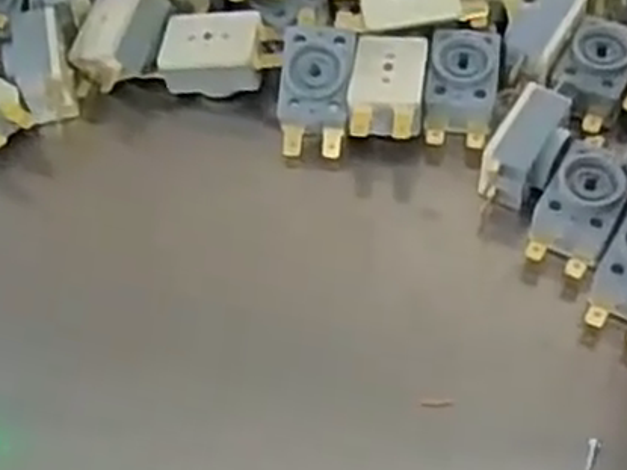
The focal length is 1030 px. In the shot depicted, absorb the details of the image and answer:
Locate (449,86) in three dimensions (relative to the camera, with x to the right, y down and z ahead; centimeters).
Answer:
(5.1, -5.5, 38.1)

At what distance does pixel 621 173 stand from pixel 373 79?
0.095 metres

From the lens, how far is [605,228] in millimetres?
343

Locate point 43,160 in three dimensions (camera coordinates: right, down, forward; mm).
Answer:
(-108, -29, 414)

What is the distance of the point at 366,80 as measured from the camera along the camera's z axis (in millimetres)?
377

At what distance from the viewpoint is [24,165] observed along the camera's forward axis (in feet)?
1.358

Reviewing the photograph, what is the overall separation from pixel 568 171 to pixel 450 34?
0.078 meters

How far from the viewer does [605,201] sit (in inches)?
13.68

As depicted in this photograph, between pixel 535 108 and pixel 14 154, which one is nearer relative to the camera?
pixel 535 108

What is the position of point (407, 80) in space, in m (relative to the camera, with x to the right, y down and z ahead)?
(0.035, -0.057, 0.378)

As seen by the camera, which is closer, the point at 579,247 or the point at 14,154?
the point at 579,247

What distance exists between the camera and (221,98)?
408 mm

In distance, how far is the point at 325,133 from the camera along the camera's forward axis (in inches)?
15.11

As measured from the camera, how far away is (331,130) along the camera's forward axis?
384mm

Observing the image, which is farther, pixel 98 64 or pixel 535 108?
pixel 98 64

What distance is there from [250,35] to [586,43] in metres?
0.128

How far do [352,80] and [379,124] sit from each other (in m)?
0.019

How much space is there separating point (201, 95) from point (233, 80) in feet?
0.063

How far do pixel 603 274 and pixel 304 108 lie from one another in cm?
12.5

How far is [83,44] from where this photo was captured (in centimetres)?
40.7

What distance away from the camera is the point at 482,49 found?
0.388 m
